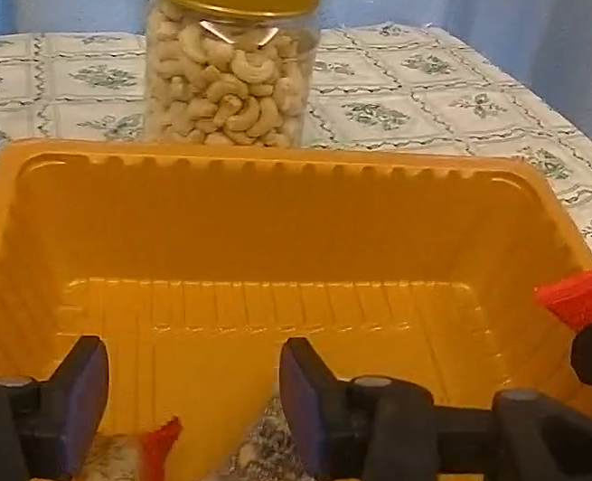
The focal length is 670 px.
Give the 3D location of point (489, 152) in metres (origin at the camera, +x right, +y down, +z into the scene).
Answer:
(0.149, -0.065, 0.501)

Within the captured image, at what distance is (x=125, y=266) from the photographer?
0.324m

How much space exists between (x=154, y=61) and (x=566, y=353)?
0.266 meters

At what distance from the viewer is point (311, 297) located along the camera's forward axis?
1.128 ft

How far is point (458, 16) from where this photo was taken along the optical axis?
2.747 ft

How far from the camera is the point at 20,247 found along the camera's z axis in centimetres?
26.2

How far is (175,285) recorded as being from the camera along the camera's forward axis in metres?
0.333

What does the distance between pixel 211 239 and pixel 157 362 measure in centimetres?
6.6

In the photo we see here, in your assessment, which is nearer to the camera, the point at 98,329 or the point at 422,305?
the point at 98,329

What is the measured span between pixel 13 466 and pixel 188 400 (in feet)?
0.698

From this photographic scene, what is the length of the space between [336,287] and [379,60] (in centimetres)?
33.3

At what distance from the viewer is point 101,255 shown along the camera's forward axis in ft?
1.046

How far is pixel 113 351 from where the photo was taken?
0.294m

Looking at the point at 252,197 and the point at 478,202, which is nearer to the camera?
the point at 252,197

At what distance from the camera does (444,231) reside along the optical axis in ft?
1.149

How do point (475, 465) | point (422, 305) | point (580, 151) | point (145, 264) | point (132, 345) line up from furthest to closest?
1. point (580, 151)
2. point (422, 305)
3. point (145, 264)
4. point (132, 345)
5. point (475, 465)

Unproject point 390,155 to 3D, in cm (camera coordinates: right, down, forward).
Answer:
(4.8, -4.1, 33.3)

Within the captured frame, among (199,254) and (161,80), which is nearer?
(199,254)

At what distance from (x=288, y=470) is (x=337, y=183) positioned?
0.141 metres

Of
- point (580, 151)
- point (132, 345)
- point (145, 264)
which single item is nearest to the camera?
point (132, 345)

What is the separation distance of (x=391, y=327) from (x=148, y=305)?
0.121 m

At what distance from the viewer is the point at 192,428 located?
27.2 centimetres

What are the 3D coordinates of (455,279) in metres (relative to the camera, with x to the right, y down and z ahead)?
(0.088, 0.022, 0.367)
